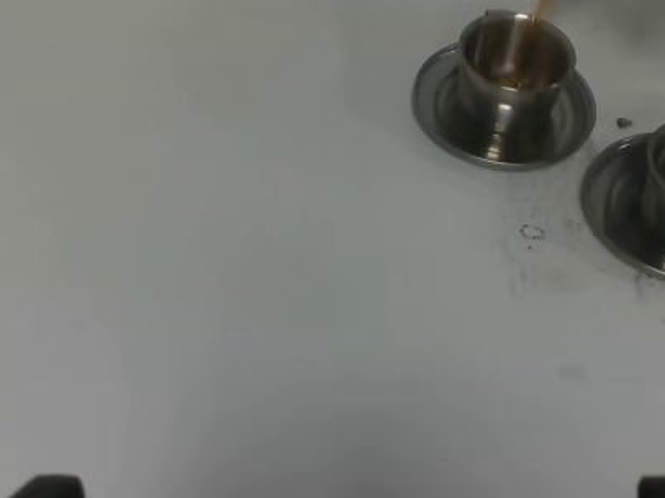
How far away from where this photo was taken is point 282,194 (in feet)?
1.560

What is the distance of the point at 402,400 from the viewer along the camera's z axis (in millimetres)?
406

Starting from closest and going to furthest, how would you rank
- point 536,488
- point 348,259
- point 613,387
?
point 536,488 → point 613,387 → point 348,259

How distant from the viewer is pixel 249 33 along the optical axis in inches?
21.65

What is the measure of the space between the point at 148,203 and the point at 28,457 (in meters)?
0.135

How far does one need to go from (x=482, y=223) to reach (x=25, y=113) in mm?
232

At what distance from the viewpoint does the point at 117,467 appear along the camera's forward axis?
380 mm

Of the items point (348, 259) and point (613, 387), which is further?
point (348, 259)

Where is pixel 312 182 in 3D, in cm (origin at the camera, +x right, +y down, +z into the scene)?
(-1.0, -3.2, 48.2)

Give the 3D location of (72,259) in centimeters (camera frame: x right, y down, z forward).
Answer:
(-11.5, 0.5, 44.2)

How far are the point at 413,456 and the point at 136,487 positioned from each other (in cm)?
10.7

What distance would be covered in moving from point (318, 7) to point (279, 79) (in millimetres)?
66

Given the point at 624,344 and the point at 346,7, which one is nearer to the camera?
the point at 624,344

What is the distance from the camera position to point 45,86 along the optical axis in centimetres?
51.2

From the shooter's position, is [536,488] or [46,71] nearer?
[536,488]

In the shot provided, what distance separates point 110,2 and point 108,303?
0.683ft

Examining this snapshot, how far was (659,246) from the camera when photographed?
1.491 ft

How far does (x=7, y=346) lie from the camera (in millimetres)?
411

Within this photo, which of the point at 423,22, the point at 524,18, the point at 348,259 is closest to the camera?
the point at 348,259

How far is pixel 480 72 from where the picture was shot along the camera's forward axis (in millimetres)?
481

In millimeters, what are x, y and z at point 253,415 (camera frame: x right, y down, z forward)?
(-32, 67, 398)

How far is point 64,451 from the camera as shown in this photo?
38.3 cm

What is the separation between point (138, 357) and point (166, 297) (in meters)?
0.033
